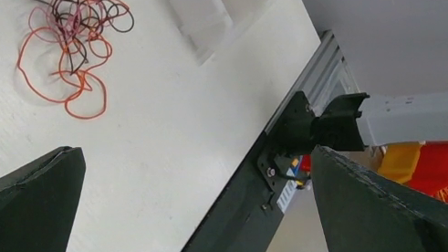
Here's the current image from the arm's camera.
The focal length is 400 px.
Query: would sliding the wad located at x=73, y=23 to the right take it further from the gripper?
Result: Nope
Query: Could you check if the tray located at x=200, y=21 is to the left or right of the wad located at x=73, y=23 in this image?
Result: right
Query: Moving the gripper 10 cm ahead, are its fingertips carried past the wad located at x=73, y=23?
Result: Nope
